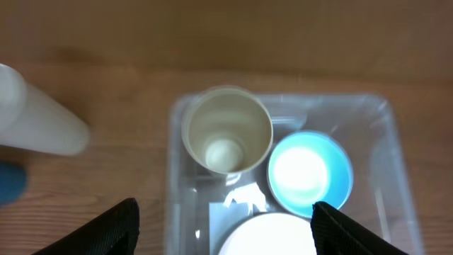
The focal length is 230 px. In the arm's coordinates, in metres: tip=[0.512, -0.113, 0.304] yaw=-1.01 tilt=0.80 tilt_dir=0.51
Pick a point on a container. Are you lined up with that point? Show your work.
Container: pixel (213, 202)
Spot straight below the gripper: (216, 209)
Error right in the picture ≈ -0.005 m
Error up in the picture ≈ 0.010 m
Picture right, in the arm's axes = (cos(yaw), sin(yaw)) = (cos(-1.01), sin(-1.01)) = (0.532, -0.847)
Picture up, in the arm's axes = (-sin(yaw), cos(yaw)) = (0.847, 0.532)
Move = error right * picture right + error up * picture up = -0.005 * (0.532, -0.847) + 0.010 * (0.847, 0.532) = (0.006, 0.010) m
Target = tip + move = (0.512, -0.113) + (0.006, 0.010) = (0.518, -0.103) m
Length of the move = sqrt(0.006^2 + 0.010^2) = 0.012 m
Lined up (within 0.02 m)? 0.012 < 0.02, so yes
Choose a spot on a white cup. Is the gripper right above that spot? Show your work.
White cup: pixel (41, 127)
Spot straight below the gripper: (216, 209)
Error right in the picture ≈ -0.227 m
Error up in the picture ≈ 0.094 m
Picture right, in the arm's axes = (cos(yaw), sin(yaw)) = (cos(-1.01), sin(-1.01)) = (0.532, -0.847)
Picture up, in the arm's axes = (-sin(yaw), cos(yaw)) = (0.847, 0.532)
Move = error right * picture right + error up * picture up = -0.227 * (0.532, -0.847) + 0.094 * (0.847, 0.532) = (-0.041, 0.242) m
Target = tip + move = (0.512, -0.113) + (-0.041, 0.242) = (0.471, 0.129) m
Length of the move = sqrt((-0.041)^2 + 0.242^2) = 0.245 m
Lined up (within 0.02 m)? 0.245 >= 0.02, so no
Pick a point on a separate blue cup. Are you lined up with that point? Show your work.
Separate blue cup: pixel (310, 176)
Spot straight below the gripper: (216, 209)
Error right in the picture ≈ 0.149 m
Error up in the picture ≈ 0.052 m
Picture right, in the arm's axes = (cos(yaw), sin(yaw)) = (cos(-1.01), sin(-1.01)) = (0.532, -0.847)
Picture up, in the arm's axes = (-sin(yaw), cos(yaw)) = (0.847, 0.532)
Move = error right * picture right + error up * picture up = 0.149 * (0.532, -0.847) + 0.052 * (0.847, 0.532) = (0.123, -0.099) m
Target = tip + move = (0.512, -0.113) + (0.123, -0.099) = (0.635, -0.212) m
Length of the move = sqrt(0.123^2 + (-0.099)^2) = 0.158 m
Lined up (within 0.02 m)? 0.158 >= 0.02, so no
